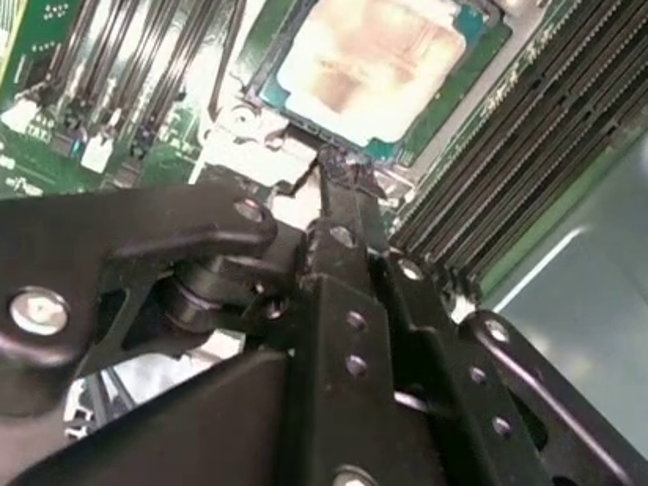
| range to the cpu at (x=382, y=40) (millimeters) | 173 |
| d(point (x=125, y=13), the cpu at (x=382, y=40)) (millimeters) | 73 |
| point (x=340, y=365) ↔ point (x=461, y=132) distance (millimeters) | 134 |
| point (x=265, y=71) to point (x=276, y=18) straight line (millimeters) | 15 |
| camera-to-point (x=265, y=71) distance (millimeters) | 181 |
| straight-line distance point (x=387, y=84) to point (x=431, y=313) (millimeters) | 86 |
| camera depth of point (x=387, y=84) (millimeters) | 180 |
